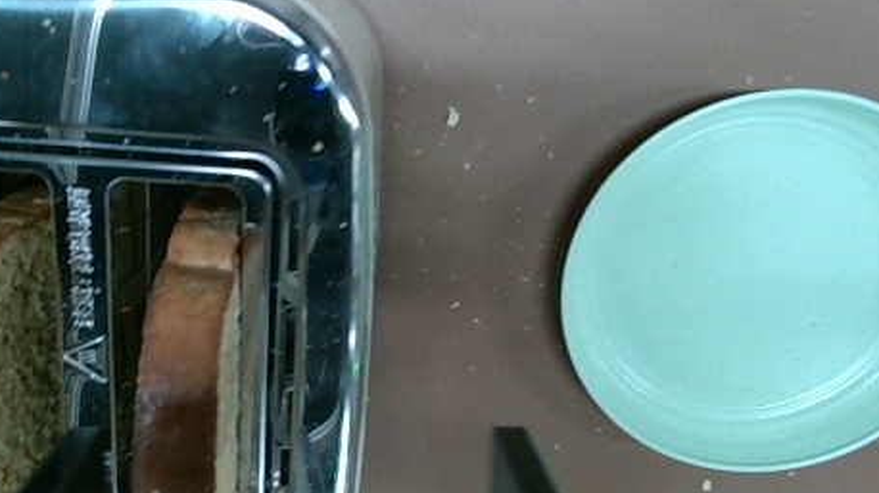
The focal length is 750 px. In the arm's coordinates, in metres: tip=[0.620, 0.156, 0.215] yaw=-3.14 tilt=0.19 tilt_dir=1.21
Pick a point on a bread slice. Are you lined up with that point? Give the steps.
Bread slice: at (189, 488)
Going straight down, the gripper lands at: (318, 355)
Error right in the picture ≈ -0.025 m
Error up in the picture ≈ -0.010 m
Picture right, in the arm's axes = (cos(yaw), sin(yaw)) = (cos(-3.14), sin(-3.14)) = (-1.000, -0.002)
Picture up, in the arm's axes = (-sin(yaw), cos(yaw)) = (0.002, -1.000)
Move = error right · picture right + error up · picture up = -0.025 · (-1.000, -0.002) + (-0.010) · (0.002, -1.000) = (0.025, 0.010) m
Target = tip + move = (0.620, 0.156) + (0.025, 0.010) = (0.645, 0.166) m
Distance to move = √(0.025² + 0.010²) = 0.027 m
Lined up (within 0.02 m)? 0.027 ≥ 0.02, so no
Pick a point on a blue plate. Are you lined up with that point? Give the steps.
Blue plate: at (759, 277)
Going straight down, the gripper lands at: (318, 355)
Error right in the picture ≈ 0.204 m
Error up in the picture ≈ -0.051 m, ignoring height (the point only appears above the landing spot because of the viewpoint)
Picture right, in the arm's axes = (cos(yaw), sin(yaw)) = (cos(-3.14), sin(-3.14)) = (-1.000, -0.002)
Picture up, in the arm's axes = (-sin(yaw), cos(yaw)) = (0.002, -1.000)
Move = error right · picture right + error up · picture up = 0.204 · (-1.000, -0.002) + (-0.051) · (0.002, -1.000) = (-0.204, 0.051) m
Target = tip + move = (0.620, 0.156) + (-0.204, 0.051) = (0.416, 0.207) m
Distance to move = √((-0.204)² + 0.051²) = 0.210 m
Lined up (within 0.02 m)? 0.210 ≥ 0.02, so no
